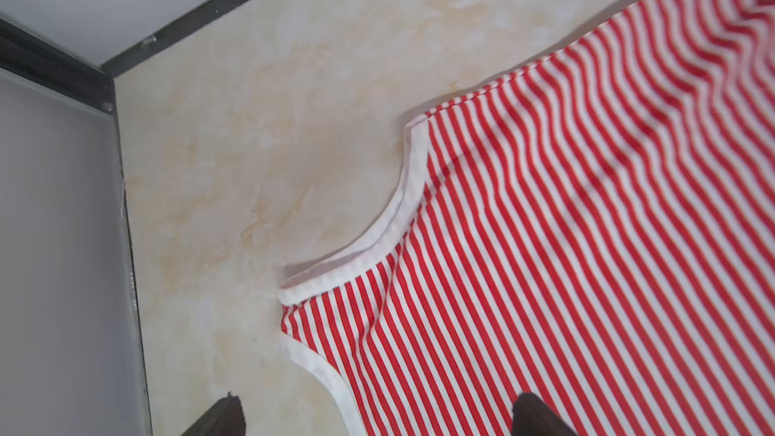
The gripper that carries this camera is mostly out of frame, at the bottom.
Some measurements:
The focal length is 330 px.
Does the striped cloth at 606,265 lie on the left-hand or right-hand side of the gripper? right
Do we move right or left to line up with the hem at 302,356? left
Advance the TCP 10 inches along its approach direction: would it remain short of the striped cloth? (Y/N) N
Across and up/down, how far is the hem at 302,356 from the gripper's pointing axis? left: 2.1 inches, down: 4.2 inches
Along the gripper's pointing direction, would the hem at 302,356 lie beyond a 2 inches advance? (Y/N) Y
